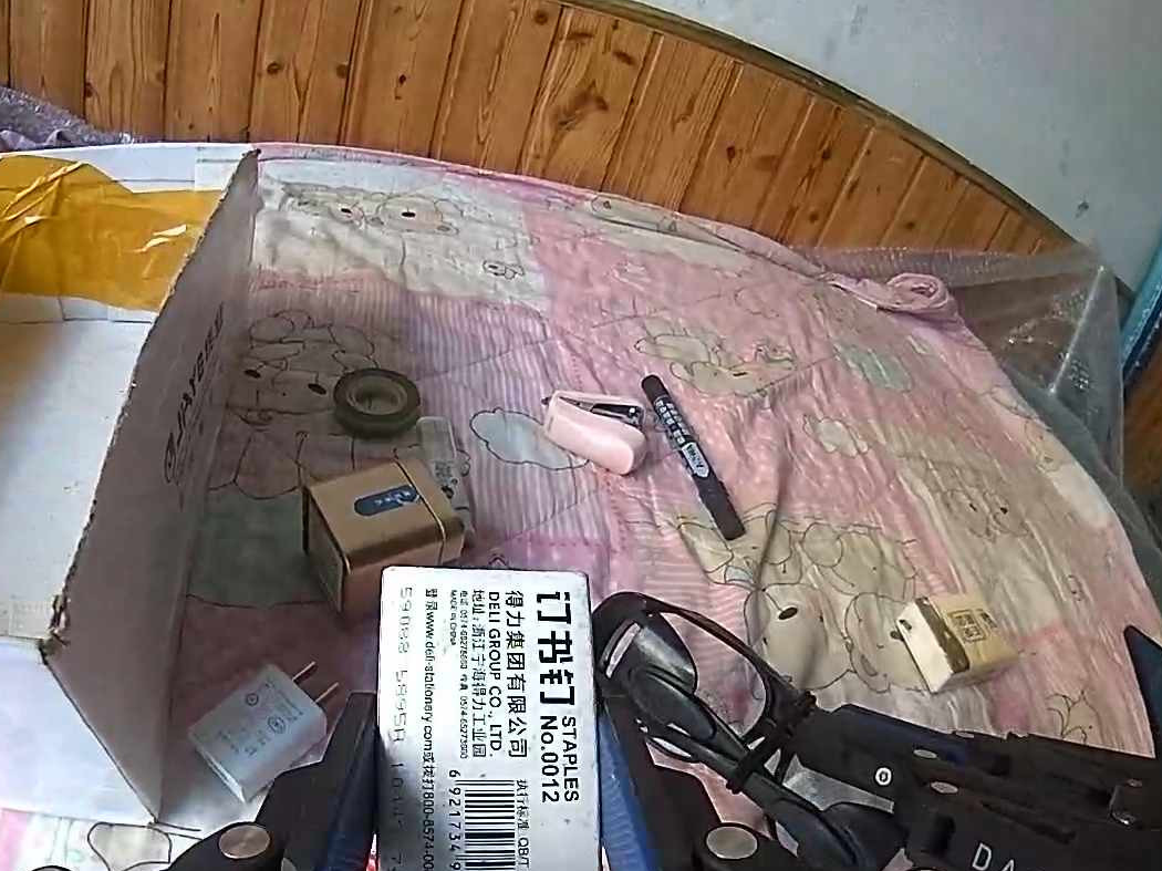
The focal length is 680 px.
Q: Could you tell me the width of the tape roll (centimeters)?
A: 4.7 centimetres.
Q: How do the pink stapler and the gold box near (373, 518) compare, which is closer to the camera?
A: The gold box.
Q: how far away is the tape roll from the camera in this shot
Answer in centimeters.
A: 37.1 centimetres.
